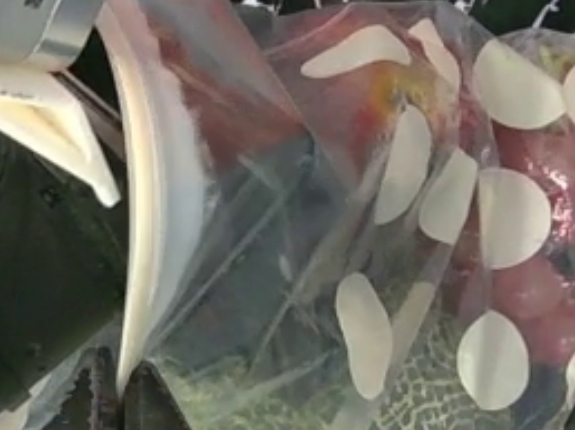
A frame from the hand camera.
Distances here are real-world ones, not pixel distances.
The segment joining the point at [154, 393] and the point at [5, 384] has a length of 6.7 cm.
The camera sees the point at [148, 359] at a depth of 13.3 cm.
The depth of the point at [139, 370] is 12.7 cm.
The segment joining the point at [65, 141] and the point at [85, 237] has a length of 3.6 cm.
